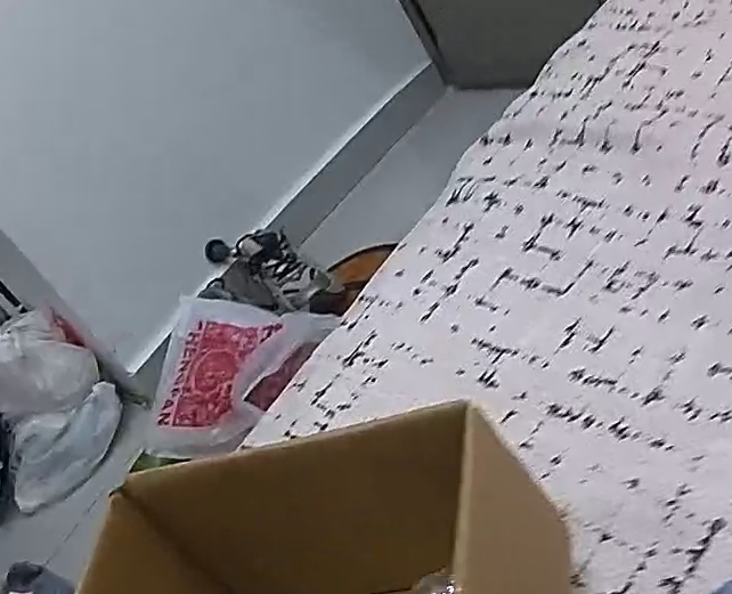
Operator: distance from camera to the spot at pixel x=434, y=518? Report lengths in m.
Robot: 0.283 meters
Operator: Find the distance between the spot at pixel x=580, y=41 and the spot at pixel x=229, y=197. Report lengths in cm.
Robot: 96.5 centimeters
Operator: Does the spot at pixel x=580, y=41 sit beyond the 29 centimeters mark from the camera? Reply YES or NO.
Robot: YES
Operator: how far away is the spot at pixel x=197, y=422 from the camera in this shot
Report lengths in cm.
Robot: 115.1 centimeters
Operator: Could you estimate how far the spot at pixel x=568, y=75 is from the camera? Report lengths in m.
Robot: 0.542 meters
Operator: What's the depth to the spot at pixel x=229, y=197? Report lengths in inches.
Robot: 58.0 inches
